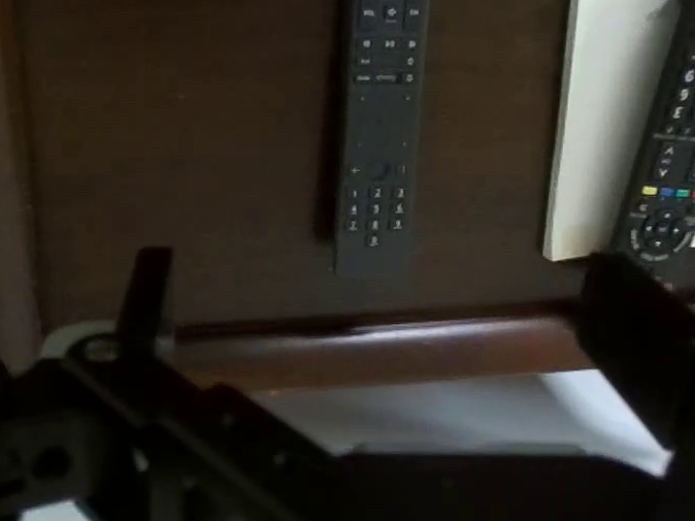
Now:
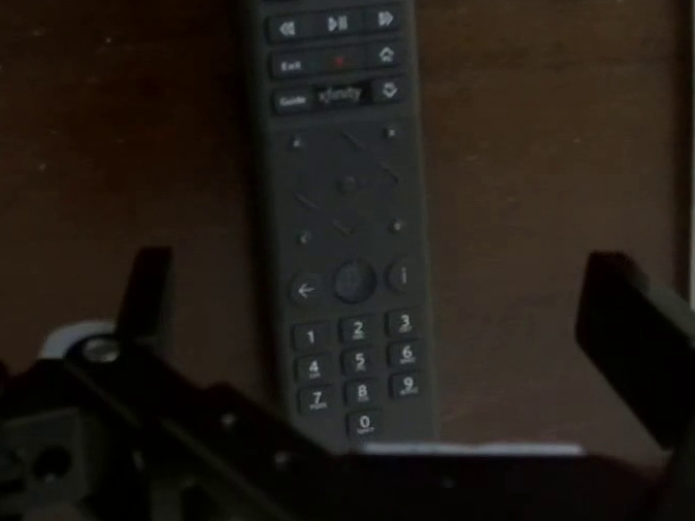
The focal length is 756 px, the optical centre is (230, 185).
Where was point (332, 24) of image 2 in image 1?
[387, 43]
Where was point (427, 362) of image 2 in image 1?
[409, 217]
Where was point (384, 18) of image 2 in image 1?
[411, 43]
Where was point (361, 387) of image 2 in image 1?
[375, 222]
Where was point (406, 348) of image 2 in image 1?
[399, 205]
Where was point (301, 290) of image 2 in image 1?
[353, 170]
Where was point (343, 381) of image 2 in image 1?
[367, 218]
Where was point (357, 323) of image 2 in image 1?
[377, 189]
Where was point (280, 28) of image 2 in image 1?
[363, 43]
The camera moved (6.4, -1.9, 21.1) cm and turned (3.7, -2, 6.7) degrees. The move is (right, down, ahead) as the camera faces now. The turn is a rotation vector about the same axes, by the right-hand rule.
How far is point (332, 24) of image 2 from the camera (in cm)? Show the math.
Match in image 1: (387, 43)
Lens distortion: small
Corrected for the turn = (387, 43) rotated by (-3.7, 2, -6.7) degrees = (398, 73)
Shift in x = 398 − 332 = 66 px
Pixels from centre = 398 − 230 = 168 px
Depth = (focal length × move right − pixels from centre × move ahead) ÷ shift = (756 × 6.4 − 168 × 21.1) ÷ 66 = (4838.4 − 3544.8) ÷ 66 = 1293.6 ÷ 66 = 19.6 cm
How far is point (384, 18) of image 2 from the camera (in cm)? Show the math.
Match in image 1: (411, 43)
Lens distortion: small
Corrected for the turn = (411, 43) rotated by (-3.7, 2, -6.7) degrees = (422, 70)
Shift in y = 70 − 18 = 52 px
Pixels from centre = 70 − 185 = -115 px
Depth = (focal length × move down − pixels from centre × move ahead) ÷ shift = (756 × (-1.9) − (-115) × 21.1) ÷ 52 = (-1436.4 − (-2426.5)) ÷ 52 = 990.1 ÷ 52 = 19.0 cm
